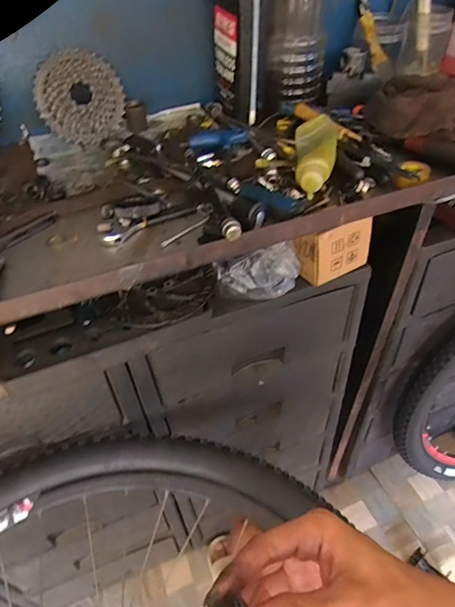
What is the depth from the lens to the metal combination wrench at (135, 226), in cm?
48.9
